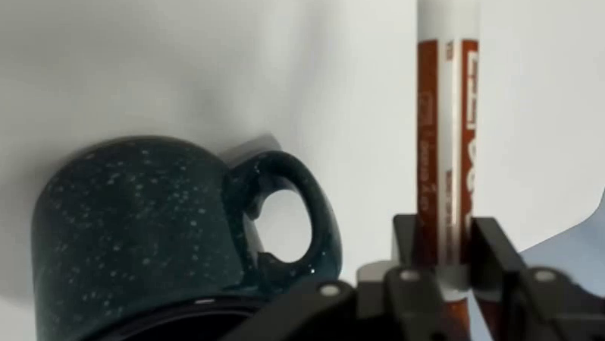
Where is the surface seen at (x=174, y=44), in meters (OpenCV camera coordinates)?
(-0.049, -0.049, 0.223)

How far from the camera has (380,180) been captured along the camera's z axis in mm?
325

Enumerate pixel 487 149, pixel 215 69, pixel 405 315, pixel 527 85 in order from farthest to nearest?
pixel 487 149 → pixel 527 85 → pixel 215 69 → pixel 405 315

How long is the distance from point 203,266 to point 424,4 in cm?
11.7

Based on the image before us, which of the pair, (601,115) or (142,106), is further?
(601,115)

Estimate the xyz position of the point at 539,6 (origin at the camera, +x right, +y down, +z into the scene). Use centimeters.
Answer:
(11.9, -8.2, 27.4)

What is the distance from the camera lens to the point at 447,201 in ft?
0.505

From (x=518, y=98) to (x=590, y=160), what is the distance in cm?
12.3

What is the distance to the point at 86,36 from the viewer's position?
0.691ft

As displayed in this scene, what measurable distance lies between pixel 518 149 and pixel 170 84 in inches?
9.07

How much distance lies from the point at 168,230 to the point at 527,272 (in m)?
0.133

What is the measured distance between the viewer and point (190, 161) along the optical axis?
9.74 inches

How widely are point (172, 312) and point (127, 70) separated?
97 mm

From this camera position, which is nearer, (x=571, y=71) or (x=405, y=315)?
(x=405, y=315)

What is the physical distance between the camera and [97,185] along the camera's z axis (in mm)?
226

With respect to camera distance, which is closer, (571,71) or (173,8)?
(173,8)

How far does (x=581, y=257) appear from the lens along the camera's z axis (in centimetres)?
113.8

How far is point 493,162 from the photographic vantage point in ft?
1.163

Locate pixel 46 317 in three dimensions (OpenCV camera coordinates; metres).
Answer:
(-0.091, 0.053, 0.205)

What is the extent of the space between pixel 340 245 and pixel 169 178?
0.248ft

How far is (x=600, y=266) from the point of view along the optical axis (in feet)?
3.677

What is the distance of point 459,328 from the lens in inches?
3.83

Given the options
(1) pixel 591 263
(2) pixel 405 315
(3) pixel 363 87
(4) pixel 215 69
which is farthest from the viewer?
(1) pixel 591 263
